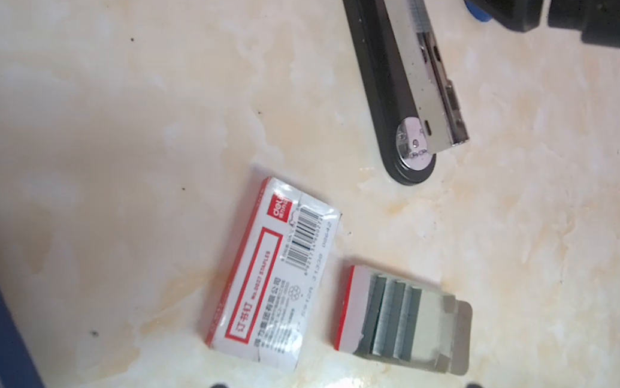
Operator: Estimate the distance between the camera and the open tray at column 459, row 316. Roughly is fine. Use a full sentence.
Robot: The distance between the lens and the open tray at column 459, row 316 is 23 cm.
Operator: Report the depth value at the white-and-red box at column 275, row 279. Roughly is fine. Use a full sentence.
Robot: The camera's distance to the white-and-red box at column 275, row 279 comes out to 17 cm.
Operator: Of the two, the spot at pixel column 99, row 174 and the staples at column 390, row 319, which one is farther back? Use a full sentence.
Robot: Comparing the staples at column 390, row 319 and the spot at pixel column 99, row 174, the more distant object is the staples at column 390, row 319.
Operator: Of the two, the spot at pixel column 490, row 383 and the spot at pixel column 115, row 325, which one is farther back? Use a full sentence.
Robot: Depth comparison of the spot at pixel column 490, row 383 and the spot at pixel column 115, row 325: the farther is the spot at pixel column 490, row 383.
